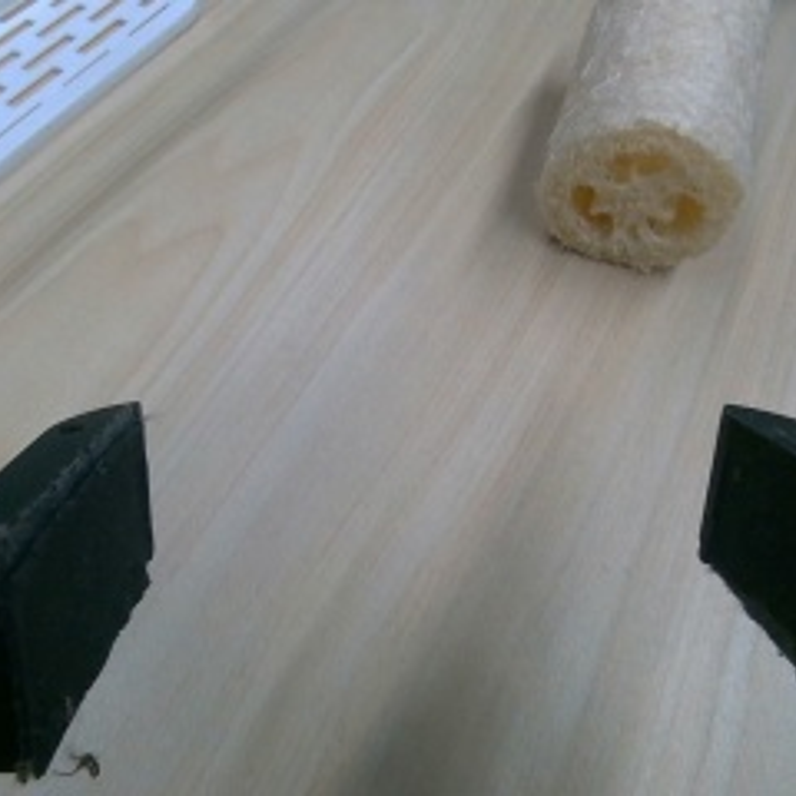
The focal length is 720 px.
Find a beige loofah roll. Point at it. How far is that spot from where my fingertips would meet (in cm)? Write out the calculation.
Where the fingertips would meet: pixel (426, 446), depth ~ 11.4 cm
Beige loofah roll: pixel (645, 174), depth ~ 16.4 cm
Forward = object depth - fingertip depth = 16.4 - 11.4 = 5.0 cm
Right of the fingertips ~ 5.5 cm
Down from the fingertips ~ -5.9 cm
Distance = sqrt(forward**2 + right**2 + down**2) = sqrt(5.0**2 + 5.5**2 + (-5.9)**2) = 9.5 cm
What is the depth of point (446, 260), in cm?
19.4
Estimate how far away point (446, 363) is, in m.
0.177
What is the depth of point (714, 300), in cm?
18.8
